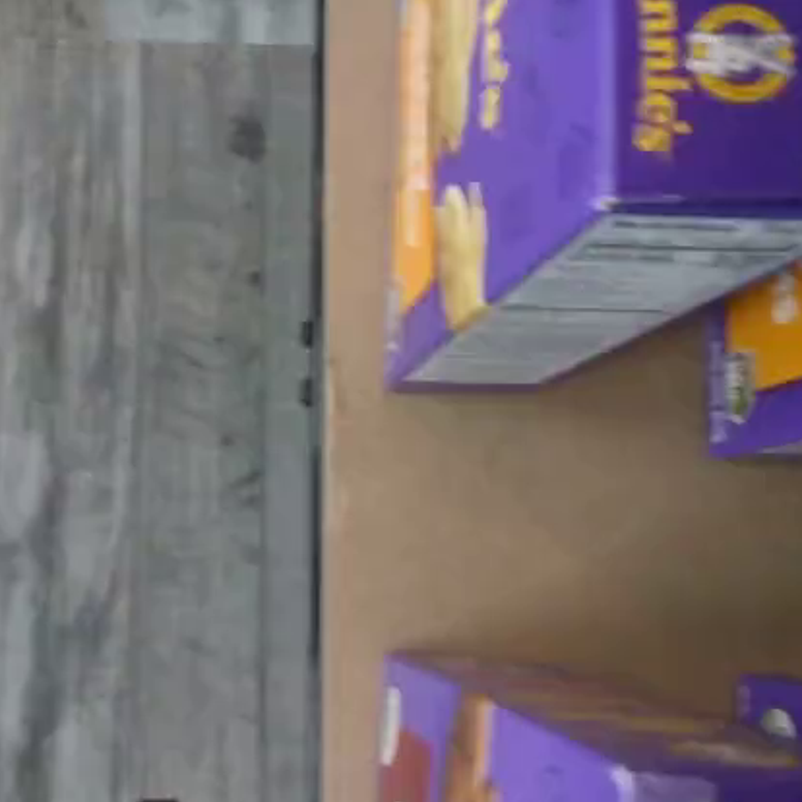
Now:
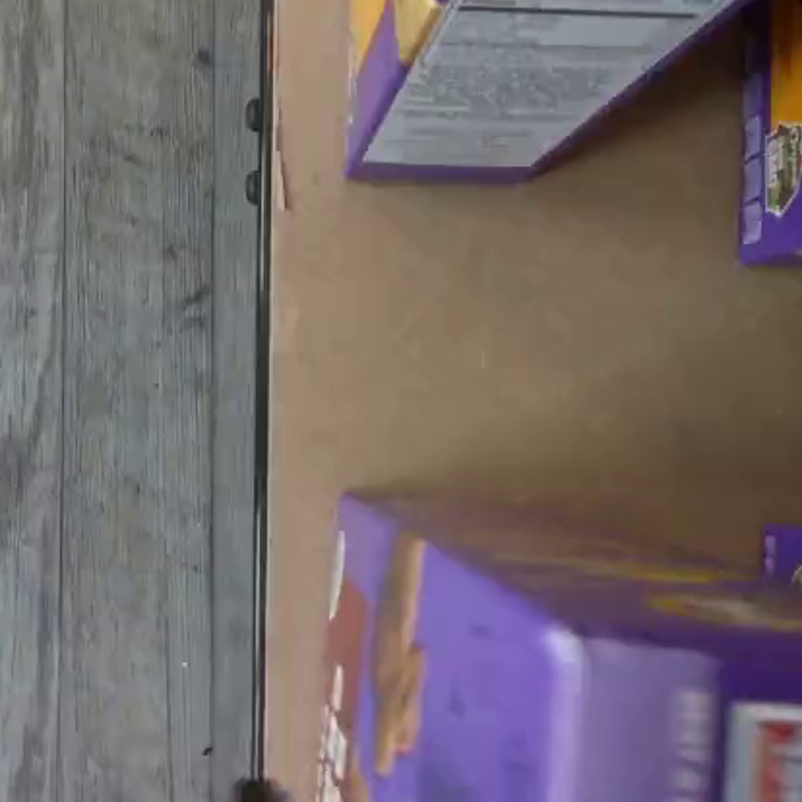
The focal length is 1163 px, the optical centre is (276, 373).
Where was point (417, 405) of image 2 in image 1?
[449, 579]
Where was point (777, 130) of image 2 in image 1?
[734, 355]
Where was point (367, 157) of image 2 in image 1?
[408, 378]
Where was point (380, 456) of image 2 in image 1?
[420, 622]
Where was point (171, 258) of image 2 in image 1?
[228, 446]
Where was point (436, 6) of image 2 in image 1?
[485, 306]
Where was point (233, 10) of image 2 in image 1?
[279, 241]
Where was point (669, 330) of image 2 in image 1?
[655, 514]
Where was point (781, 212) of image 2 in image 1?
[741, 420]
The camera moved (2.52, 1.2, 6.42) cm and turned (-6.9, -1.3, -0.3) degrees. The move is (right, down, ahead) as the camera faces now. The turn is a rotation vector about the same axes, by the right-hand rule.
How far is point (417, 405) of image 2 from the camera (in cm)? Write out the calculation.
In image 1: (449, 579)
Lens distortion: small
Without the rotation = (449, 579) rotated by (6.9, 1.3, 0.3) degrees = (473, 438)
Shift in x = 473 - 417 = 56 px
Pixels from centre = 473 - 276 = 197 px
Depth = (focal length · move right - pixels from centre · move ahead) / shift = (1163 · 2.52 - 197 · 6.42) / 56 = (2930.76 - 1264.74) / 56 = 1666.02 / 56 = 29.8 cm
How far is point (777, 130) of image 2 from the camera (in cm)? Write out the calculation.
In image 1: (734, 355)
Lens distortion: small
Without the rotation = (734, 355) rotated by (6.9, 1.3, 0.3) degrees = (770, 216)
Shift in y = 216 - 130 = 86 px
Pixels from centre = 216 - 373 = -157 px
Depth = (focal length · move down - pixels from centre · move ahead) / shift = (1163 · 1.2 - (-157) · 6.42) / 86 = (1395.6 - (-1007.94)) / 86 = 2403.54 / 86 = 27.9 cm
